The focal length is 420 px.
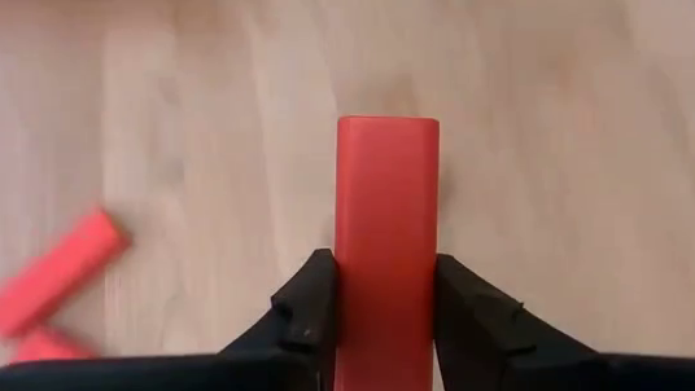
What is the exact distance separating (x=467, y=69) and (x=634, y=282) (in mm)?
145

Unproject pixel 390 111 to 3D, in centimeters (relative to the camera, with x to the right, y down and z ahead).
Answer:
(2.5, -4.8, 24.1)

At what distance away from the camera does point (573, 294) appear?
206mm

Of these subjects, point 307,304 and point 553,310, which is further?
point 553,310

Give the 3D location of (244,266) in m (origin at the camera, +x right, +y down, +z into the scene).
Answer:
(-0.054, 0.037, 0.219)

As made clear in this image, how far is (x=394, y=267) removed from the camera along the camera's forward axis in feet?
0.30

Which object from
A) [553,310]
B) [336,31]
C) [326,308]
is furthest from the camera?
[336,31]

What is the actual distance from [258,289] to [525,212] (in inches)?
5.70

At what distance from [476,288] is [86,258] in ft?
0.67

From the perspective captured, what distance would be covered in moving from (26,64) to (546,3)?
324 millimetres

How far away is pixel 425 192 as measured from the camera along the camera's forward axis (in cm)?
9.3

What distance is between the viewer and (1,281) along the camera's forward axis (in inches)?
8.77

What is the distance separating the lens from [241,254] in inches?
8.69

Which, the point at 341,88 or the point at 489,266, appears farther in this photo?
the point at 341,88

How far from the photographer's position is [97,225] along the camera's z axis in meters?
0.21

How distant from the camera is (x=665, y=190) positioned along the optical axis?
21.9cm

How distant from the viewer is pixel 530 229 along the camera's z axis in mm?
217

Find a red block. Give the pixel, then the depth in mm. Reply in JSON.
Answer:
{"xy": [385, 212], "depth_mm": 92}
